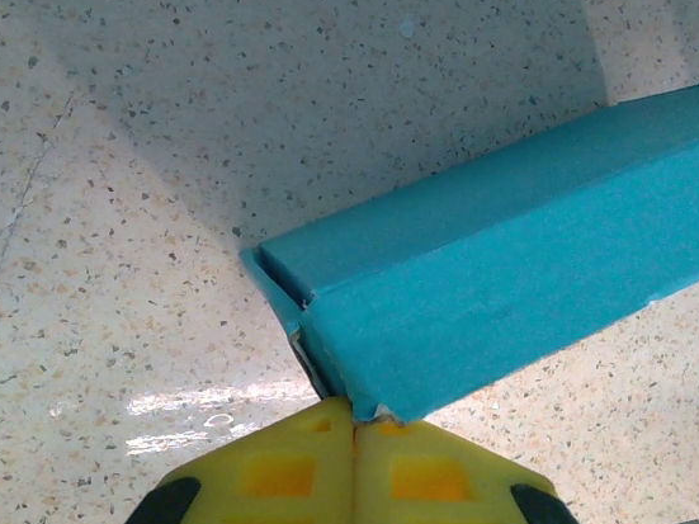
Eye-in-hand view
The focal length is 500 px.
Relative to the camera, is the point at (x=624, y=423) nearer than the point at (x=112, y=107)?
No.

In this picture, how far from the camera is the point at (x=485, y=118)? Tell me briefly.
Close to 23.4 centimeters.

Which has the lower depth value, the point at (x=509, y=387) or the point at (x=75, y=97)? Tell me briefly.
The point at (x=75, y=97) sits closer.

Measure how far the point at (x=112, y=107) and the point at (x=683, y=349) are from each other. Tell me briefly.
Straight line: 33.1 centimeters.

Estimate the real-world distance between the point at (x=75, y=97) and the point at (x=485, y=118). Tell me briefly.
About 17.6 centimeters, straight-line.

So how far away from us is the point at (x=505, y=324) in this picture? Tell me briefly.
I'd say 9.5 centimeters.

